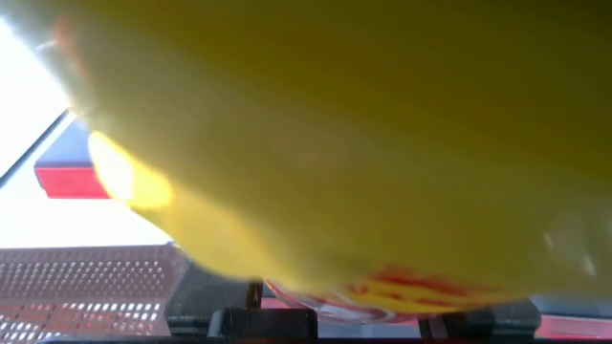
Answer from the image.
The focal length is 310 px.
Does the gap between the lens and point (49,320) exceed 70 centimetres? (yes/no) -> no
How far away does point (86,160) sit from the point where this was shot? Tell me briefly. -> 34.9 centimetres from the camera.
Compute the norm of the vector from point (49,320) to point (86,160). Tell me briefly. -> It's about 21.2 centimetres.
